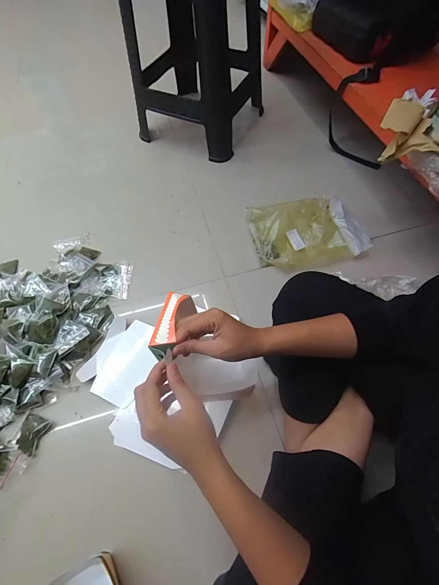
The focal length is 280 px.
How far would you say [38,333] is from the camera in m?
0.61

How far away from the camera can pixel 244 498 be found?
285mm

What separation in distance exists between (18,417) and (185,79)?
117.1 centimetres

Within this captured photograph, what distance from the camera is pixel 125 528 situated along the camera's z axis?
1.609 feet

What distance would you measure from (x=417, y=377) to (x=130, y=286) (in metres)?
0.62

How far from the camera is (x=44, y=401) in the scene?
22.58 inches

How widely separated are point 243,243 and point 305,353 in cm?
43.1

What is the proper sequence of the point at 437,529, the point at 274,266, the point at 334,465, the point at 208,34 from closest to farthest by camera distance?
the point at 437,529 → the point at 334,465 → the point at 274,266 → the point at 208,34

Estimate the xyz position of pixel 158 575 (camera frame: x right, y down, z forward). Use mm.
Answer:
(-99, 460, 449)

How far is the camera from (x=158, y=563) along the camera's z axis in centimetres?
46.0

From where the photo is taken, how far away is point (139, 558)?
460 mm

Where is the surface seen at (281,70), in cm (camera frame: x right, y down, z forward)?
(25.2, -90.3, 112.4)

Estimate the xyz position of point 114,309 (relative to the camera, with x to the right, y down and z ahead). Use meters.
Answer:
(-0.258, 0.043, 0.677)

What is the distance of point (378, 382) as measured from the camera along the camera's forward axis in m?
0.43

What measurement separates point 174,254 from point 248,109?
2.151 ft

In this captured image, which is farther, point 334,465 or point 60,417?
point 60,417

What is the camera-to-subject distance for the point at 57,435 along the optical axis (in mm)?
559

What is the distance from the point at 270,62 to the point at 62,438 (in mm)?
1584

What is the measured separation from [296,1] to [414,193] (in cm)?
76.0

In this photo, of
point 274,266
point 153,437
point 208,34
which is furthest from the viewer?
point 208,34

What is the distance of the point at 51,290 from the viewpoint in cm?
66.5

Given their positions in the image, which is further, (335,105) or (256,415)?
(335,105)

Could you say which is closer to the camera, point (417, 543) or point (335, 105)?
point (417, 543)
